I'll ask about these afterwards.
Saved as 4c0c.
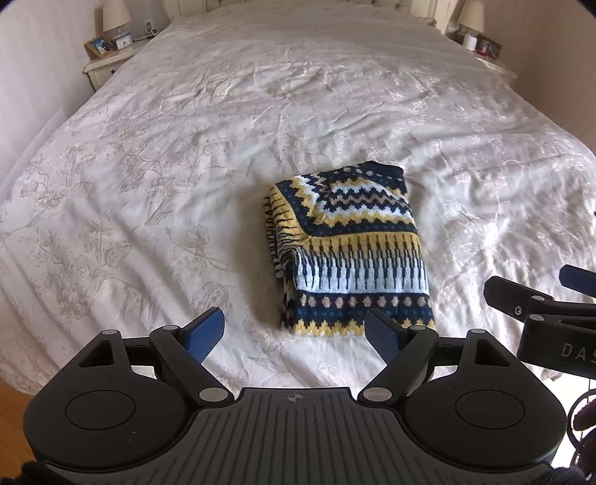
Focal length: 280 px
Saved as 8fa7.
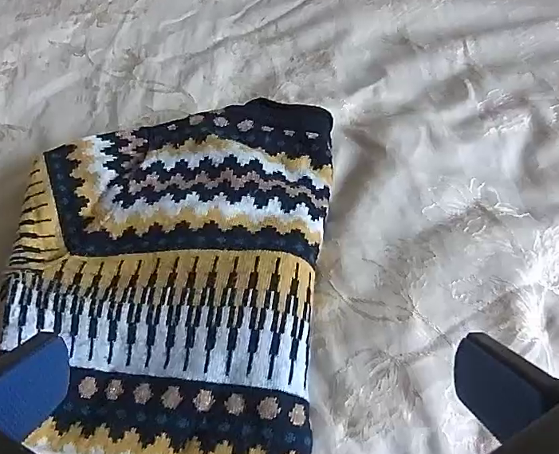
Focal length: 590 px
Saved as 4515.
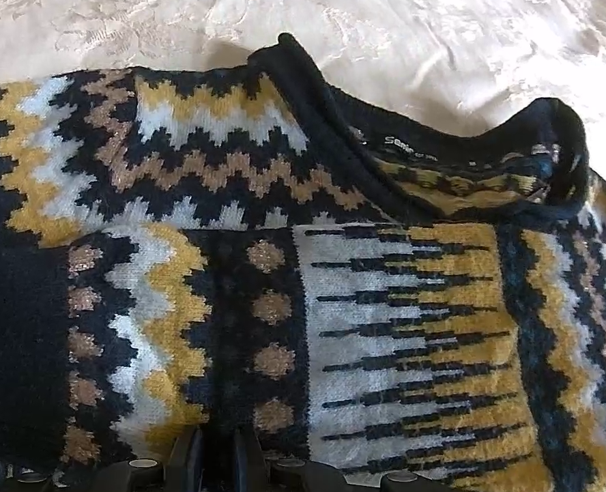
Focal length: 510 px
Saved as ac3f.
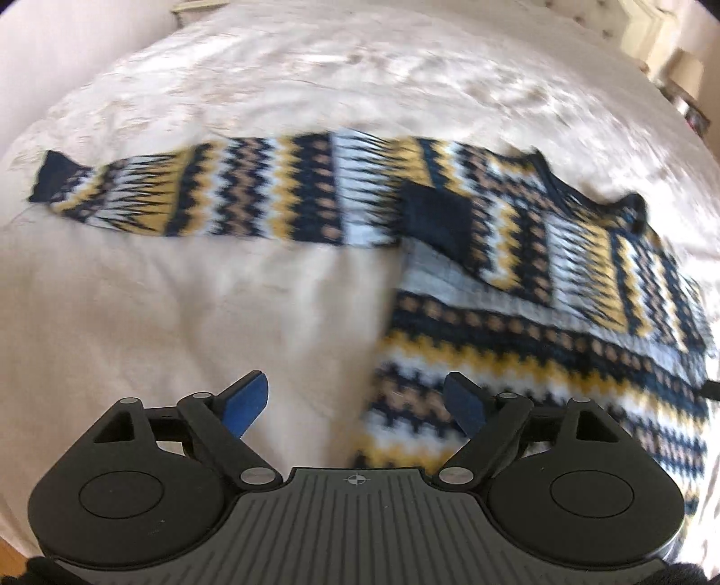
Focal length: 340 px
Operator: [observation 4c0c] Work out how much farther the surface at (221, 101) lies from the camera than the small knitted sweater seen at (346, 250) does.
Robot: 0.224 meters.
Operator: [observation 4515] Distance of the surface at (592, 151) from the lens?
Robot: 0.288 meters.
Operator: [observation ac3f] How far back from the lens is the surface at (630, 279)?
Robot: 0.245 meters.
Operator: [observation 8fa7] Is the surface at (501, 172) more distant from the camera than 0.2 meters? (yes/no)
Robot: Yes.
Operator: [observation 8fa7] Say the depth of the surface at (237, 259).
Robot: 0.348 meters.
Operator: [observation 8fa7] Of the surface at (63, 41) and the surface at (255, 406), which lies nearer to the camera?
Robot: The surface at (255, 406).
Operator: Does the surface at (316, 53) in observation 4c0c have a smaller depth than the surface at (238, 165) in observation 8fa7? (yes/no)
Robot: No.
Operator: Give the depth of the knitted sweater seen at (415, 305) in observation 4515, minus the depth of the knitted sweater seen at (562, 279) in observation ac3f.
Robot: -0.073 meters.
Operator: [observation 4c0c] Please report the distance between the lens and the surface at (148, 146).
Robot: 0.466 meters.
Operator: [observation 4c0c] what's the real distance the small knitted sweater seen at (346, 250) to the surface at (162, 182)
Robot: 0.318 meters.
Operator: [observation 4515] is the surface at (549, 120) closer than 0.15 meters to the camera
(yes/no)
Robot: No.
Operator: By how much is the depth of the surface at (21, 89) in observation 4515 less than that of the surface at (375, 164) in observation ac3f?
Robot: 0.102 meters.
